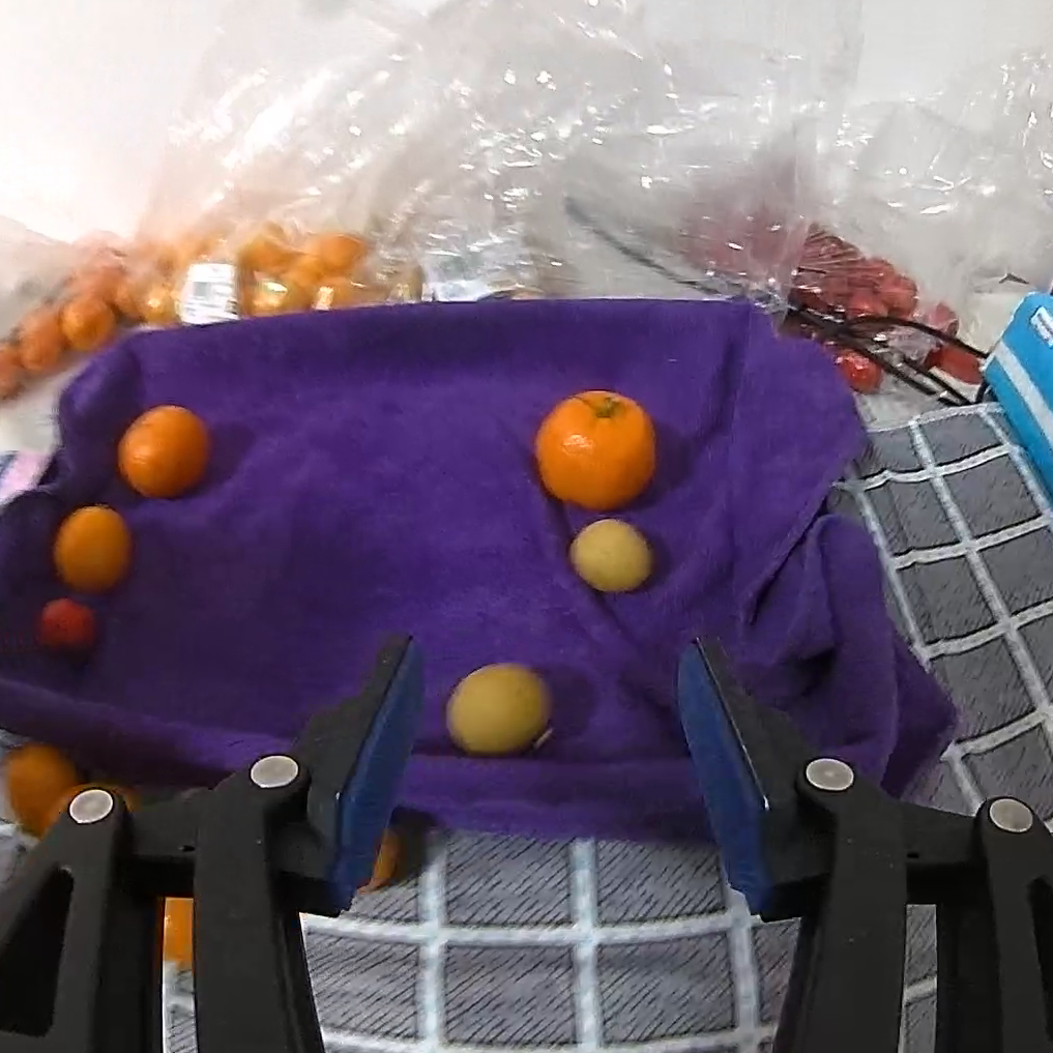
**check: width of the yellow fruit located at [611, 553] < 1 centimetre?
Options: Yes | No**
No

**What's the z-distance of the yellow fruit located at [611, 553] from the camera?
Options: 32.3 centimetres | 12.8 centimetres | 8.1 centimetres | 20.4 centimetres**
20.4 centimetres

**Depth-wise, the grey checked cloth or the purple towel: which comes first?
Options: the grey checked cloth | the purple towel**
the grey checked cloth

**What distance is the large orange located at [593, 450] from the camera at?
Options: 36.2 centimetres | 7.8 centimetres | 13.0 centimetres | 21.7 centimetres**
21.7 centimetres

